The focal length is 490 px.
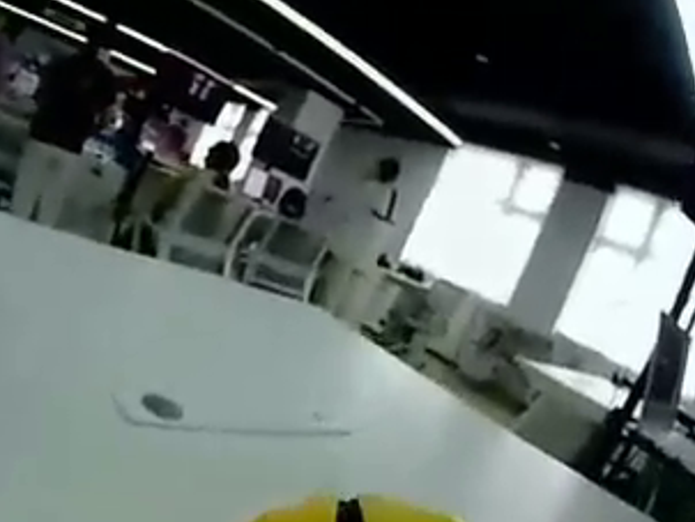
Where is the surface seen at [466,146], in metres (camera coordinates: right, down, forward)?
(1.491, -1.455, 5.911)

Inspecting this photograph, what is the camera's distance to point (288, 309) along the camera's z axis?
44.16 inches

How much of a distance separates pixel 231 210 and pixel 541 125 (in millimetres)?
3322

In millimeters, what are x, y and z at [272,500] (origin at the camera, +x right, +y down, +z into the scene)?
(-62, 198, 366)

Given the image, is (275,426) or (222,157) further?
(222,157)

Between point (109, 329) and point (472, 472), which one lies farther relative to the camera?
point (472, 472)

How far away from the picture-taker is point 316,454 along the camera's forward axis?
1.591 ft

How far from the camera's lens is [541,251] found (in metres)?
5.00

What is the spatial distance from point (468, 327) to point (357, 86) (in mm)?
3434

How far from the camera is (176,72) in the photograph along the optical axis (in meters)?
3.10

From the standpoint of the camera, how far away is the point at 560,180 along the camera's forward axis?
508.9 cm

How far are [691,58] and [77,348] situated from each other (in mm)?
2789

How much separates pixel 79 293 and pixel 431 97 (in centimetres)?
522.0

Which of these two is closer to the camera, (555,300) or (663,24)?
(663,24)

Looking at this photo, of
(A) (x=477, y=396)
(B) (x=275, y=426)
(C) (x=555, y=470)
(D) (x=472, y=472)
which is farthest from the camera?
(A) (x=477, y=396)

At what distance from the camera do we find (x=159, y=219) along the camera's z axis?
8.608 feet

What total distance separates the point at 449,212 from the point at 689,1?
426.5cm

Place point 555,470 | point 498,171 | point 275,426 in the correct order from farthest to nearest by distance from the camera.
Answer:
point 498,171 > point 555,470 > point 275,426

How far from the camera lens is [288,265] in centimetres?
337.7

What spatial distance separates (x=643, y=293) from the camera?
420.8cm

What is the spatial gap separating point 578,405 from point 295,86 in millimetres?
5498

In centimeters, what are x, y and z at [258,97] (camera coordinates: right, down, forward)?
(-117.0, -216.2, 612.5)

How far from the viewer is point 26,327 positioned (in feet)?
1.40
